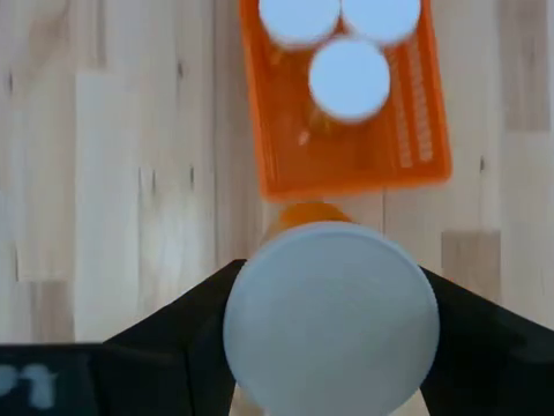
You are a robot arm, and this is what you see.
Of the white cap located at 331,321 and the orange basket located at 324,157, the one closer to the gripper's fingertips is the white cap.
